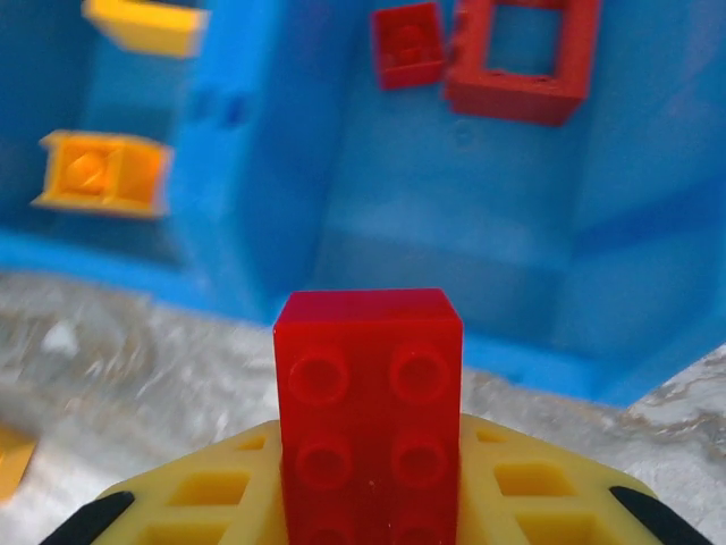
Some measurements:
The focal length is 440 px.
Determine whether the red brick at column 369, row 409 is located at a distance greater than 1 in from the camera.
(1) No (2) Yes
2
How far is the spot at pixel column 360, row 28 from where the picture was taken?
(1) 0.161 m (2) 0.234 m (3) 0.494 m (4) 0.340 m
2
